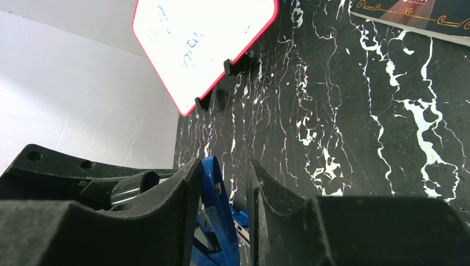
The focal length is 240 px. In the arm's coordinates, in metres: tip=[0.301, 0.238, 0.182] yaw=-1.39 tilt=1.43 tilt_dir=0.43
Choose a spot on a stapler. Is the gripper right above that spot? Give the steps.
Stapler: pixel (215, 194)
Where the gripper would land: (377, 188)
Gap right in the image ≈ -0.003 m
Gap up in the image ≈ -0.019 m
Image right, in the arm's axes = (cos(yaw), sin(yaw)) = (cos(-1.39), sin(-1.39)) = (0.180, -0.984)
Image up, in the arm's axes = (-sin(yaw), cos(yaw)) = (0.984, 0.180)
Move = gap right * image right + gap up * image up = -0.003 * (0.180, -0.984) + (-0.019) * (0.984, 0.180) = (-0.019, 0.000) m
New position = tip + move = (0.301, 0.238) + (-0.019, 0.000) = (0.282, 0.238) m
Length of the move = sqrt((-0.019)^2 + 0.000^2) = 0.019 m
Lined up (within 0.02 m)? 0.019 < 0.02, so yes
